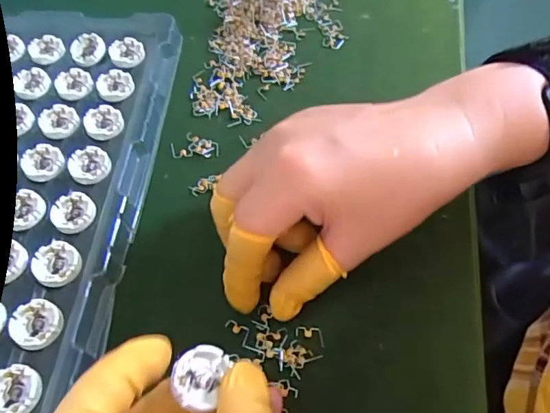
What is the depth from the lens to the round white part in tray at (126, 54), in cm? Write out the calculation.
Edges: (108, 52), (145, 52)
Real size parallel to the image plane ≈ 2.5 cm
Size in the image = 145 − 108 = 37 px
Focal length ≈ 510 px
Depth = focal length × real size ÷ size in the image = 510 × 2.5 ÷ 37 = 34.5 cm
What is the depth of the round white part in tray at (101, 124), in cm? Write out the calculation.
Edges: (83, 123), (124, 123)
Real size parallel to the image plane ≈ 2.5 cm
Size in the image = 124 − 83 = 41 px
Depth = focal length × real size ÷ size in the image = 510 × 2.5 ÷ 41 = 31.1 cm
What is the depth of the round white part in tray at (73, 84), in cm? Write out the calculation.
Edges: (53, 83), (93, 83)
Real size parallel to the image plane ≈ 2.6 cm
Size in the image = 93 − 53 = 40 px
Depth = focal length × real size ÷ size in the image = 510 × 2.6 ÷ 40 = 33.1 cm
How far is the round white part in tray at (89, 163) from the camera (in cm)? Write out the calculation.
Edges: (67, 165), (112, 165)
Real size parallel to the image plane ≈ 2.6 cm
Size in the image = 112 − 67 = 45 px
Depth = focal length × real size ÷ size in the image = 510 × 2.6 ÷ 45 = 29.5 cm
